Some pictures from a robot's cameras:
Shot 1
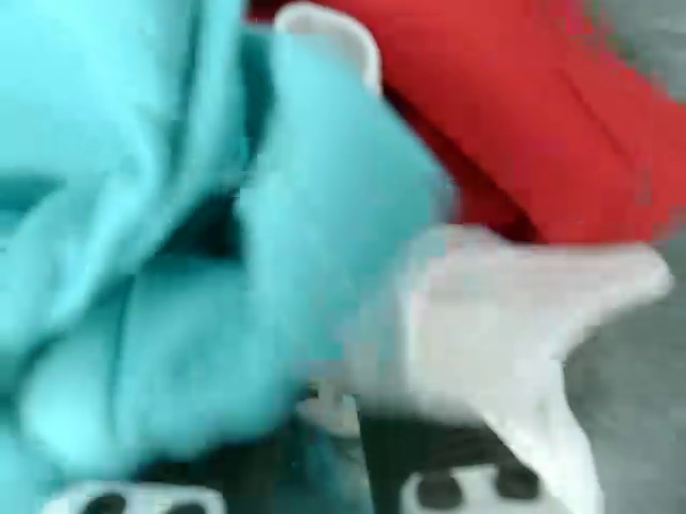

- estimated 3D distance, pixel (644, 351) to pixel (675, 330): 1.1 cm
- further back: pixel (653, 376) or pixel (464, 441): Pixel (653, 376)
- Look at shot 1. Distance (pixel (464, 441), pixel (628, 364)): 10.1 cm
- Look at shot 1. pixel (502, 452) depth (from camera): 8.5 cm
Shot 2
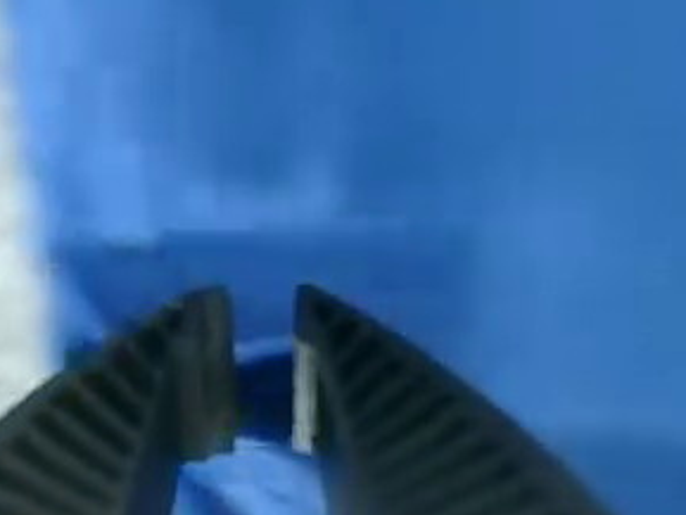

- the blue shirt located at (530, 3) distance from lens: 13.5 cm
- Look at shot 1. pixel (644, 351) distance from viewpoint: 15.8 cm
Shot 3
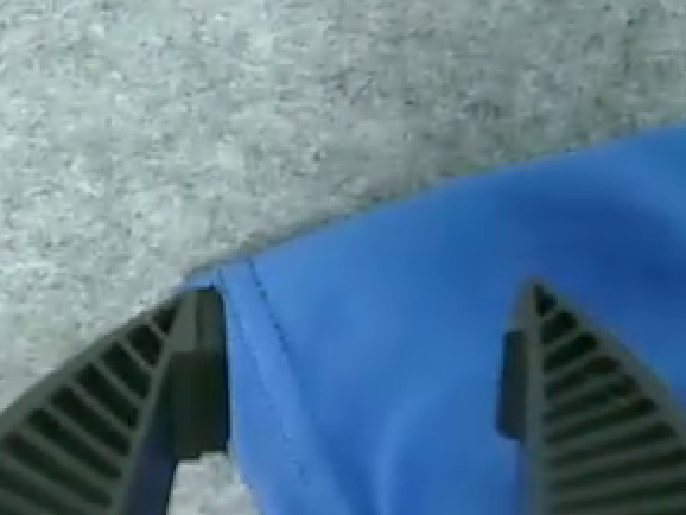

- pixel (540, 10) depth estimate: 23.4 cm
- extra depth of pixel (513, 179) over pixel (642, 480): 11.9 cm
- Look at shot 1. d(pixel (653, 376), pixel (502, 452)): 10.6 cm
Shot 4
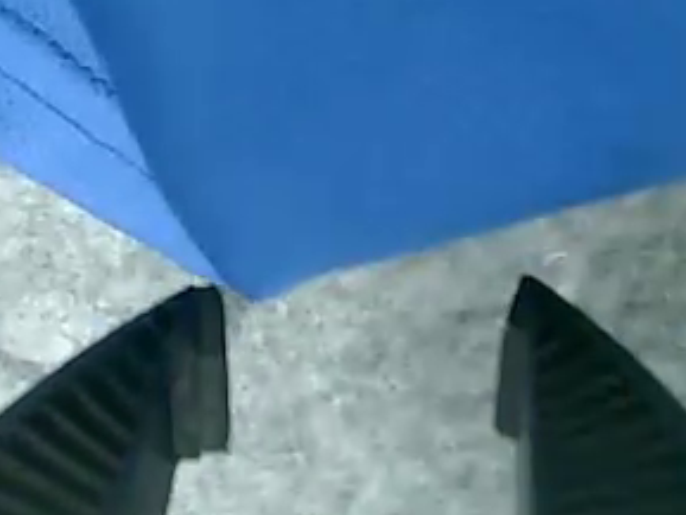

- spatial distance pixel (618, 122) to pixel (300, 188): 4.4 cm
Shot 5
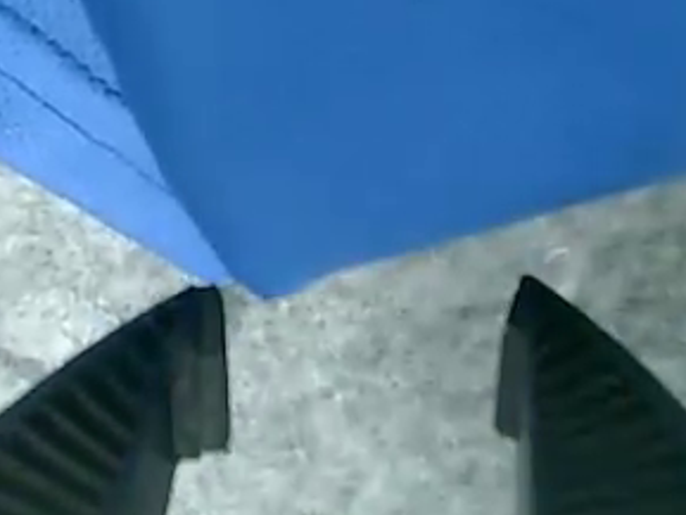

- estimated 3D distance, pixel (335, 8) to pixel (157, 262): 5.4 cm
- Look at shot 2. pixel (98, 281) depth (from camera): 14.6 cm
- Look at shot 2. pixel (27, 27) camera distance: 13.2 cm
